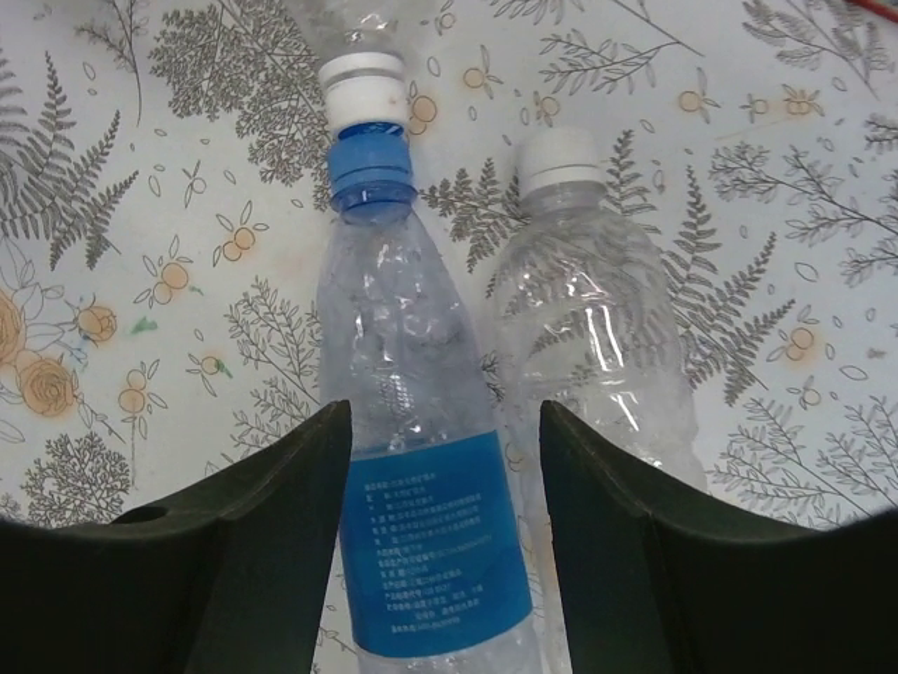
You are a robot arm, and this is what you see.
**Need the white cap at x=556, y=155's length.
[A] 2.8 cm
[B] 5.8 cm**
[A]

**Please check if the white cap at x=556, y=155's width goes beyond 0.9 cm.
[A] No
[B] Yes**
[B]

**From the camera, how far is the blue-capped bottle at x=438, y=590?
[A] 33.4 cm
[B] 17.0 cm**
[B]

